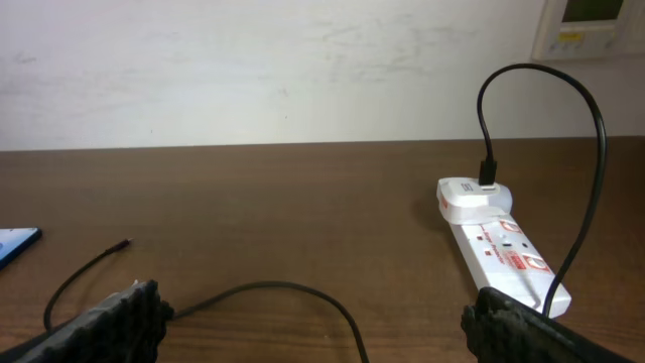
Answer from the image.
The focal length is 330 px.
Test item: indicate whether the white adapter at column 474, row 197 is located left or right of the gripper. Tell me briefly.
Answer: Going by the photo, right.
What is the projected distance from the fingertips to the white adapter at column 474, row 197 along the approach direction? [centimeters] Tell me briefly.
Answer: It's 23.2 cm.
